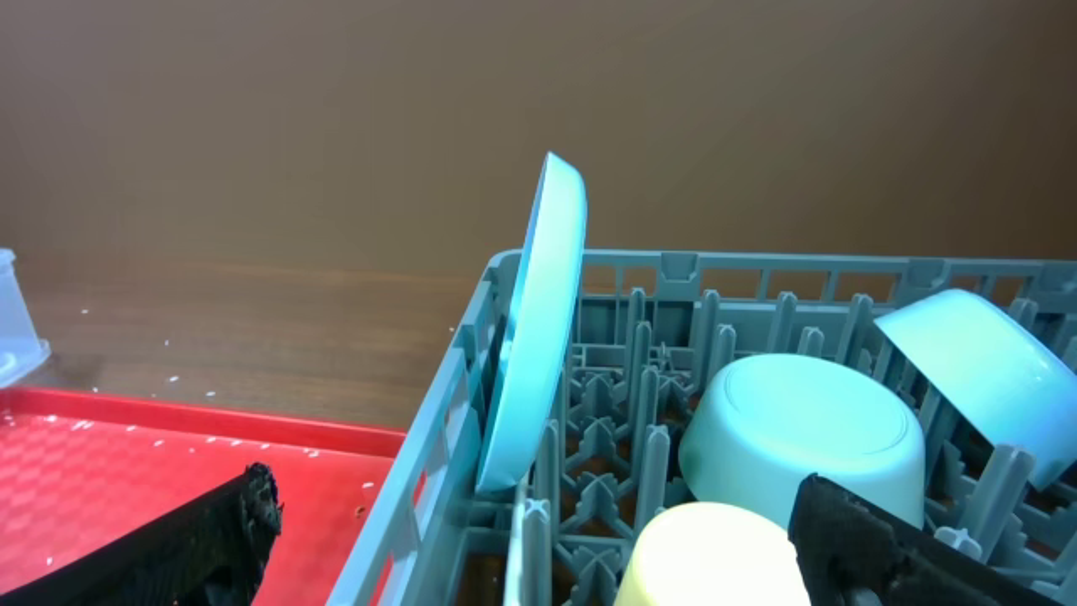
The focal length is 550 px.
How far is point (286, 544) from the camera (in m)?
0.310
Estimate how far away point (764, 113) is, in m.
0.535
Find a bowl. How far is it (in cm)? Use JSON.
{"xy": [985, 362], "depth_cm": 27.3}
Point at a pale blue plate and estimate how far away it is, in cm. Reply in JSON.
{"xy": [551, 260], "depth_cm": 19.8}
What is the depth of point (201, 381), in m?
0.467
